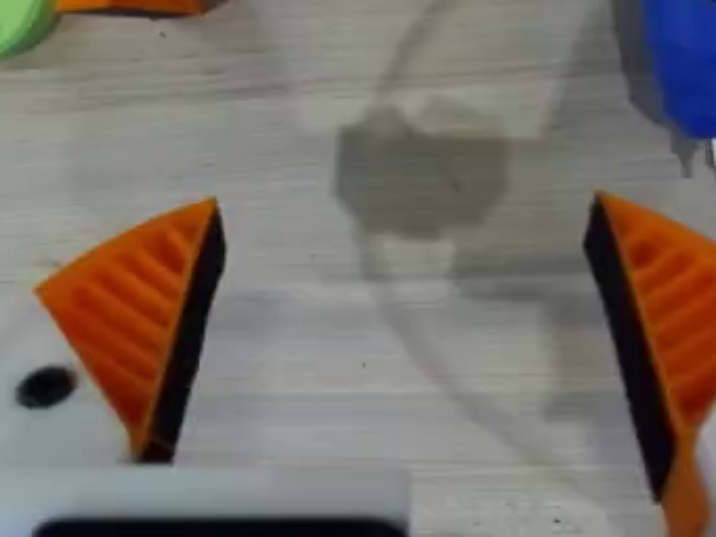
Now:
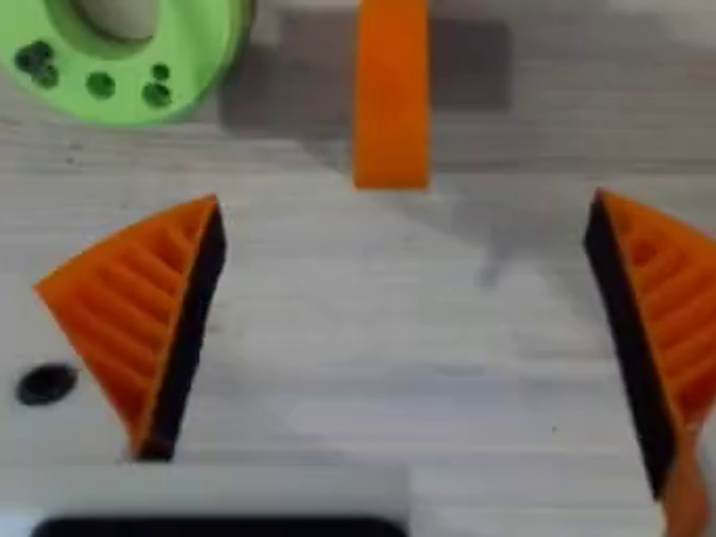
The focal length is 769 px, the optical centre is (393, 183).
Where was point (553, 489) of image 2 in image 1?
[376, 436]
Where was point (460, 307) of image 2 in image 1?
[261, 230]
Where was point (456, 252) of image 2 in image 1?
[249, 175]
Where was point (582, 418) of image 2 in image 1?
[388, 348]
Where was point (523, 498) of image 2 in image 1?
[350, 447]
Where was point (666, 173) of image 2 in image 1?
[411, 86]
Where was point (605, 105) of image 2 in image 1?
[349, 29]
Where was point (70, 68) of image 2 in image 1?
out of view
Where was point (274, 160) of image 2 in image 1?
[95, 97]
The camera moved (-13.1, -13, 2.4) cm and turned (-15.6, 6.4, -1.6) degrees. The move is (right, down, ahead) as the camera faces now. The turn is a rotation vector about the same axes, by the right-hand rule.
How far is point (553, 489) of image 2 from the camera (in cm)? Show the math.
Same point in image 1: (376, 436)
Lens distortion: small
Corrected for the turn = (376, 436) rotated by (15.6, -6.4, 1.6) degrees = (288, 217)
Parallax in y = 217 - 489 = -272 px
Pixels from centre = 217 - 183 = 34 px
Depth = (focal length × move down - pixels from centre × move ahead) / parallax = (769 × (-13) - 34 × 2.4) / (-272) = (-9997 - 81.6) / (-272) = -10078.6 / (-272) = 37.1 cm
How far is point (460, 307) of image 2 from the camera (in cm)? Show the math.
Same point in image 1: (261, 230)
Lens distortion: small
Corrected for the turn = (261, 230) rotated by (15.6, -6.4, 1.6) degrees = (168, 11)
Parallax in y = 11 - 307 = -296 px
Pixels from centre = 11 - 183 = -172 px
Depth = (focal length × move down - pixels from centre × move ahead) / parallax = (769 × (-13) - (-172) × 2.4) / (-296) = (-9997 - (-412.8)) / (-296) = -9584.2 / (-296) = 32.4 cm
